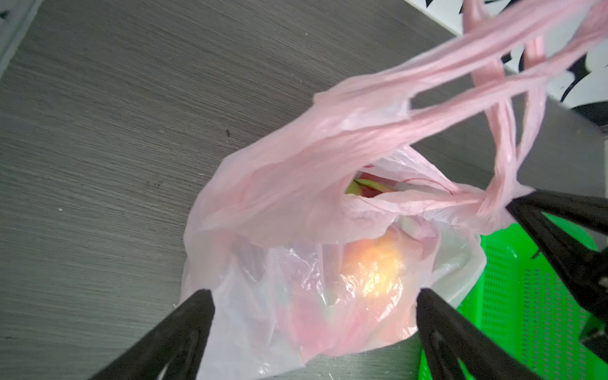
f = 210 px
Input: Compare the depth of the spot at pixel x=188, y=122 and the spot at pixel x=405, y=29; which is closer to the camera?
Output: the spot at pixel x=188, y=122
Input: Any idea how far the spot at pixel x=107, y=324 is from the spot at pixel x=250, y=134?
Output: 0.238 metres
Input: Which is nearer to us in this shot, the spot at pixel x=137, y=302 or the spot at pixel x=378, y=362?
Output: the spot at pixel x=137, y=302
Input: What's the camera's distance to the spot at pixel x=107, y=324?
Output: 0.212 metres
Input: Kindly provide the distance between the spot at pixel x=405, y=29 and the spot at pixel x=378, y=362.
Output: 0.517 metres
